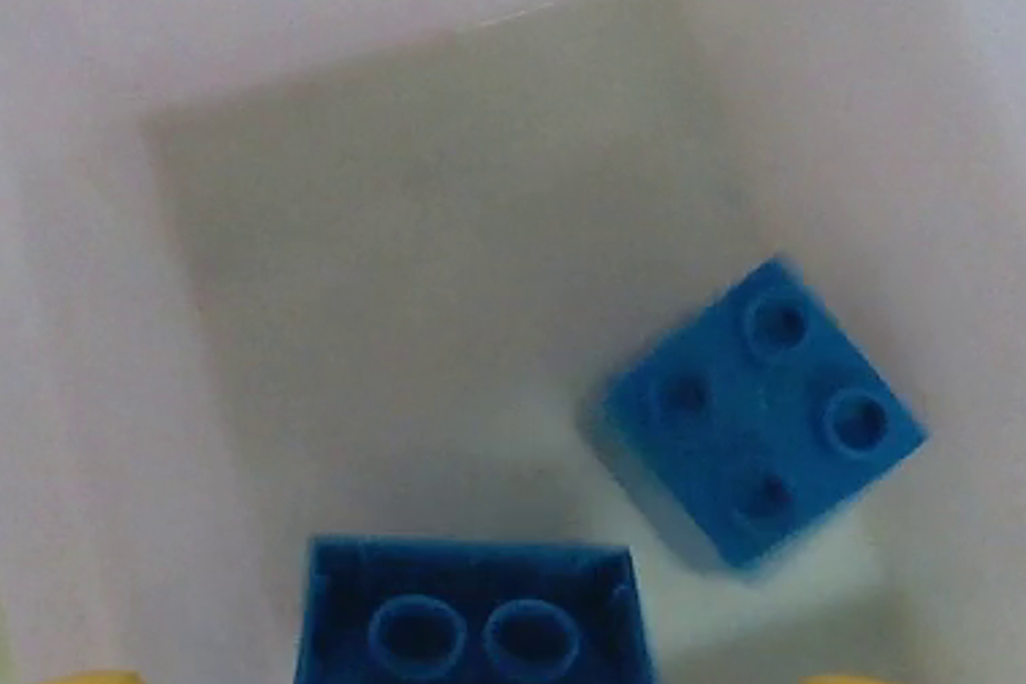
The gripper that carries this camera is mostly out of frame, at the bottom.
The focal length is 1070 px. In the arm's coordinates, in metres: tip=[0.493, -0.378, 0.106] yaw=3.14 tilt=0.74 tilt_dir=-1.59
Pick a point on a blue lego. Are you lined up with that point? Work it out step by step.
Blue lego: at (470, 674)
Spot straight below the gripper: (465, 639)
Offset right in the picture ≈ 0.001 m
Offset up in the picture ≈ -0.005 m
Picture right, in the arm's axes = (cos(yaw), sin(yaw)) = (cos(3.14), sin(3.14)) = (-1.000, 0.002)
Picture up, in the arm's axes = (-sin(yaw), cos(yaw)) = (-0.002, -1.000)
Move = offset right × picture right + offset up × picture up = 0.001 × (-1.000, 0.002) + (-0.005) × (-0.002, -1.000) = (-0.001, 0.005) m
Target = tip + move = (0.493, -0.378) + (-0.001, 0.005) = (0.492, -0.373) m
Distance to move = √((-0.001)² + 0.005²) = 0.005 m
Lined up (within 0.02 m)? 0.005 < 0.02, so yes
